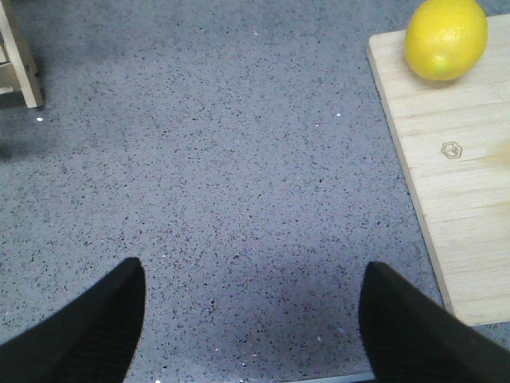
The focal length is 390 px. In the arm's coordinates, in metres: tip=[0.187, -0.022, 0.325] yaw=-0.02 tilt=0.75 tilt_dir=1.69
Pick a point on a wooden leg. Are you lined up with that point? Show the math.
Wooden leg: at (20, 56)
Spot straight below the gripper: (278, 317)
Offset right in the picture ≈ -0.253 m
Offset up in the picture ≈ 0.235 m
Picture right, in the arm's axes = (cos(yaw), sin(yaw)) = (cos(-0.02), sin(-0.02)) = (1.000, -0.020)
Picture up, in the arm's axes = (-sin(yaw), cos(yaw)) = (0.020, 1.000)
Move = offset right × picture right + offset up × picture up = -0.253 × (1.000, -0.020) + 0.235 × (0.020, 1.000) = (-0.248, 0.240) m
Goal = tip + move = (0.187, -0.022) + (-0.248, 0.240) = (-0.061, 0.218) m
Length of the move = √((-0.248)² + 0.240²) = 0.345 m
Lined up (within 0.02 m)? 0.345 ≥ 0.02, so no
